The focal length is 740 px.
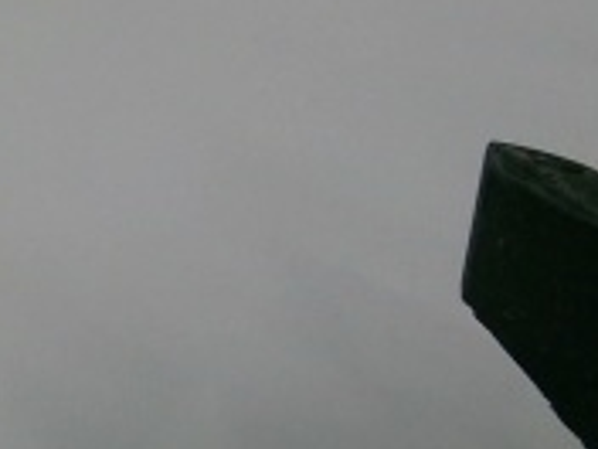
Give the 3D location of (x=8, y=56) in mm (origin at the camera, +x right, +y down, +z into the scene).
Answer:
(-104, -61, 250)

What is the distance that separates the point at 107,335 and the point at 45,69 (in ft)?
0.375

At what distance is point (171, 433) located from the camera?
0.160 m

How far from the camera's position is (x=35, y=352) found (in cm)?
17.1

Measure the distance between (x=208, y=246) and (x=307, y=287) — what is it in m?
0.027

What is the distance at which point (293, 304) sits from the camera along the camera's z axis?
0.598 feet

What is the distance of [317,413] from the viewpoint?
0.540 ft

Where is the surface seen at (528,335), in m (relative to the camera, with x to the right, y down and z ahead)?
(0.027, 0.013, 0.101)

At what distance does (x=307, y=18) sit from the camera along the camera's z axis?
260 millimetres

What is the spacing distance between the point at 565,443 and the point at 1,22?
0.227 m

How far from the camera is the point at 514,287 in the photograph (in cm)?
10.2

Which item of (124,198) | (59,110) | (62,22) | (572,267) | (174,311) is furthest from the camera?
(62,22)

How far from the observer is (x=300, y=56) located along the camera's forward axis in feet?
0.808

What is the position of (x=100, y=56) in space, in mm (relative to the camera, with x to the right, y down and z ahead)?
(-69, -59, 249)

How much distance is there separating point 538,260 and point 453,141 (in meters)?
0.126

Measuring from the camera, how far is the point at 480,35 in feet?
0.827

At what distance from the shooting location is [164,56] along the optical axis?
24.8cm

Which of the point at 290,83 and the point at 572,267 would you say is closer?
the point at 572,267

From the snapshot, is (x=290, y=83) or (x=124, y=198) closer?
(x=124, y=198)

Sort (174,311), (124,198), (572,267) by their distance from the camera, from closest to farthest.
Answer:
1. (572,267)
2. (174,311)
3. (124,198)

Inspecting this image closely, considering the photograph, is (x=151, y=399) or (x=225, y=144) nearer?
(x=151, y=399)
